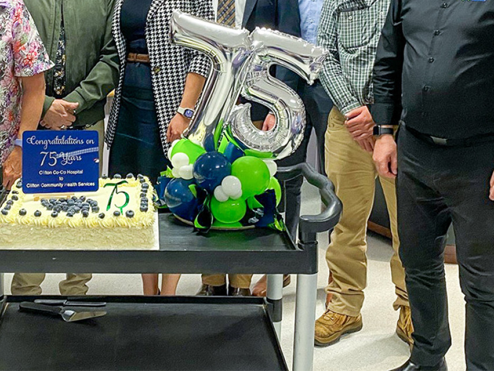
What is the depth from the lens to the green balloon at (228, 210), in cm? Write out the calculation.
Opposite edges: (210, 209), (246, 209)
Physical size across the line of sight ≈ 7.3 cm
Apparent size = 246 - 210 = 36 px
Focal length ≈ 710 px
Depth = focal length × physical size / apparent size = 710 × 7.3 / 36 = 144.0 cm
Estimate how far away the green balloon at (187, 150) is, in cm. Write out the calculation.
Opposite edges: (169, 151), (206, 151)
Physical size across the line of sight ≈ 7.9 cm
Apparent size = 206 - 169 = 37 px
Depth = focal length × physical size / apparent size = 710 × 7.9 / 37 = 151.6 cm
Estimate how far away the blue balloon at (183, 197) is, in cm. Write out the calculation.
Opposite edges: (181, 178), (181, 219)
Physical size across the line of sight ≈ 8.5 cm
Apparent size = 219 - 178 = 41 px
Depth = focal length × physical size / apparent size = 710 × 8.5 / 41 = 147.2 cm
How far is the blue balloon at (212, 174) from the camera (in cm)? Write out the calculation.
Opposite edges: (224, 155), (196, 184)
Physical size across the line of sight ≈ 8.1 cm
Apparent size = √((224 - 196)² + (184 - 155)²) = 40 px
Depth = focal length × physical size / apparent size = 710 × 8.1 / 40 = 143.8 cm
